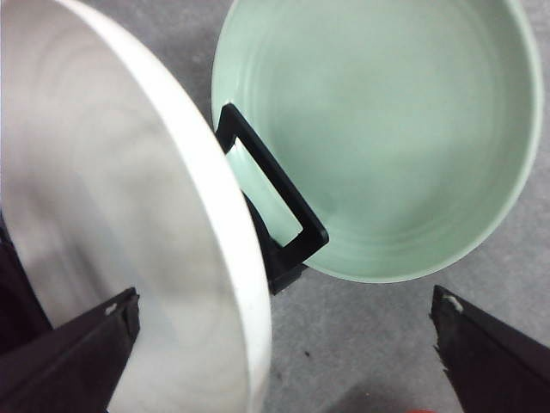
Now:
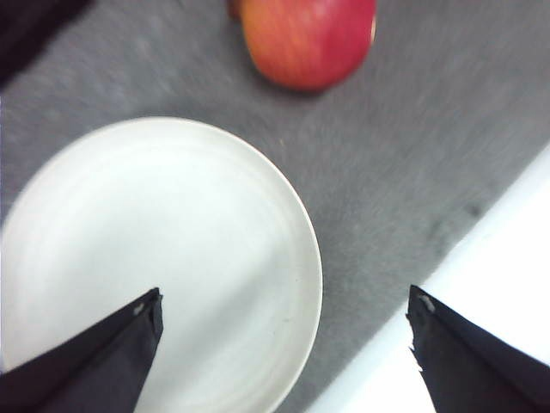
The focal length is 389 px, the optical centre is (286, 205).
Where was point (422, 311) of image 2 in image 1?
on the gripper
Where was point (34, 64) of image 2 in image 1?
out of view
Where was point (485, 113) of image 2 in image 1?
out of view
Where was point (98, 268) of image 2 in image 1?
out of view
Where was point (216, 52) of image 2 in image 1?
out of view
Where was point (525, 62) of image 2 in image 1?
out of view
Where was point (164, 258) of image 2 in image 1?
out of view
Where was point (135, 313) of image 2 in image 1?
on the gripper
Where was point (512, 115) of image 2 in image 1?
out of view
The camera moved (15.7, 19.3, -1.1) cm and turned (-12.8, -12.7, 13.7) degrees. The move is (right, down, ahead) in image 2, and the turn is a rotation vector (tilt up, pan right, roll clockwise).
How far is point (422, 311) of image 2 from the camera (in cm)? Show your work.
Match in image 1: it moves with the camera, so can't triangulate
Estimated depth ≈ 10.9 cm
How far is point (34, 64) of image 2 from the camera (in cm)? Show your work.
Match in image 1: out of view, so can't triangulate
Estimated depth ≈ 29.0 cm
